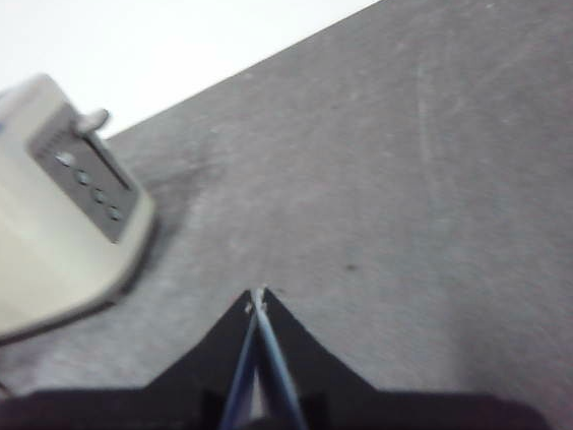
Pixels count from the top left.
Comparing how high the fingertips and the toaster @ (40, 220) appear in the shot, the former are lower.
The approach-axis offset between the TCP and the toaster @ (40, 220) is 229mm.
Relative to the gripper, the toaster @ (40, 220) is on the left.
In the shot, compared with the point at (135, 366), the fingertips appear higher.
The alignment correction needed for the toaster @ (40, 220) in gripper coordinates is 169mm left and 63mm down.
